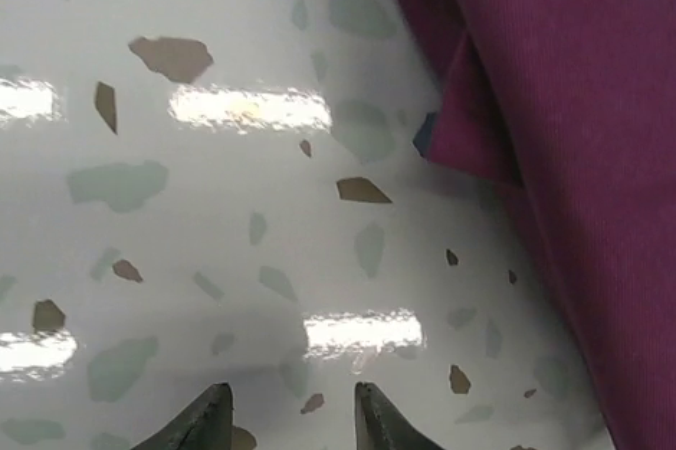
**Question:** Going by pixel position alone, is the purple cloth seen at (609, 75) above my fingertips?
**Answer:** yes

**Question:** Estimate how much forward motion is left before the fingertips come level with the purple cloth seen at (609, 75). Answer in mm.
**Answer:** approximately 38 mm

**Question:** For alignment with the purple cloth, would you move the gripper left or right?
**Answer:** right

